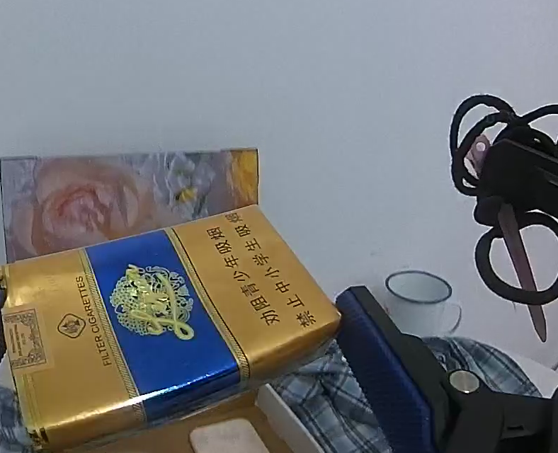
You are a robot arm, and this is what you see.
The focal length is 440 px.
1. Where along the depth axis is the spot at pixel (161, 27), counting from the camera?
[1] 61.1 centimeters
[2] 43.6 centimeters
2
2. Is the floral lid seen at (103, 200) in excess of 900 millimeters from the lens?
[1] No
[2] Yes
1
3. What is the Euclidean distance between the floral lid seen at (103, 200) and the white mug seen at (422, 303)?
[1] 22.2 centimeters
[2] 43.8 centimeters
2
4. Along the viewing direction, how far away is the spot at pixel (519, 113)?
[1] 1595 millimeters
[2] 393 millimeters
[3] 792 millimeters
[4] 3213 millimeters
3
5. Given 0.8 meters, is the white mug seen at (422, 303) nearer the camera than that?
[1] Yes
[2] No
1
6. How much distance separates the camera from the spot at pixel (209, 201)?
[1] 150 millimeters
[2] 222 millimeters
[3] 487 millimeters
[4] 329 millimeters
3
